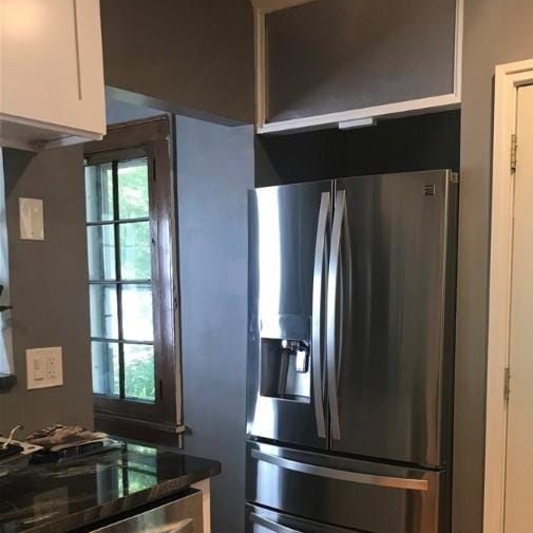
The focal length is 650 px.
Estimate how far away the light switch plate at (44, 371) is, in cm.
209.2
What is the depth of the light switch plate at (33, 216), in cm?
203.7
